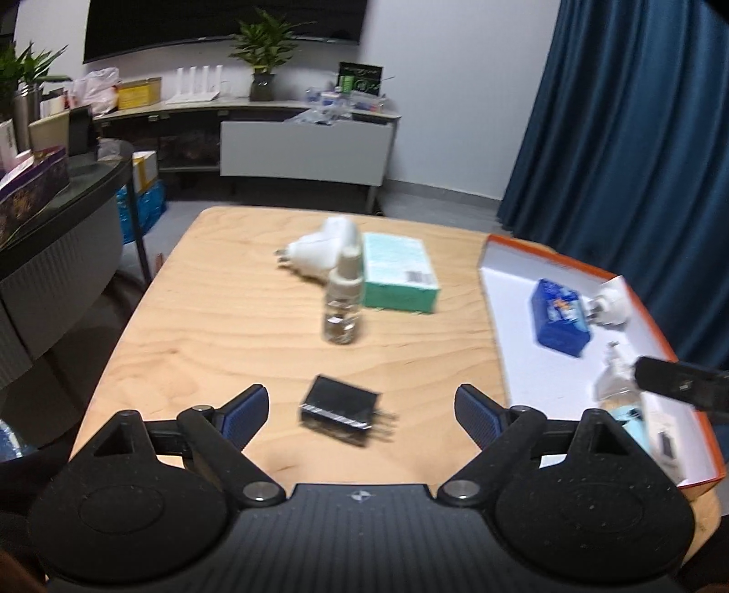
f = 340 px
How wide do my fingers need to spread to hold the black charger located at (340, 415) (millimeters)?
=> Roughly 36 mm
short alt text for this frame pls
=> Robot gripper above small items on a wooden table
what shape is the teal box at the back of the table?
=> Rectangular and flat
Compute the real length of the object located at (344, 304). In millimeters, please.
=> Roughly 80 mm
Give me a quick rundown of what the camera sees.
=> A two-fingered black gripper is over a light wood table with several small items on it, including a black plug-like object, a small clear bottle and a teal box. A white bin with an orange rim holding more items sits on the right. Behind are a desk with plants, part of a dark screen on the wall, and a blue curtain.
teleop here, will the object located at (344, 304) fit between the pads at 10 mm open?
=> No
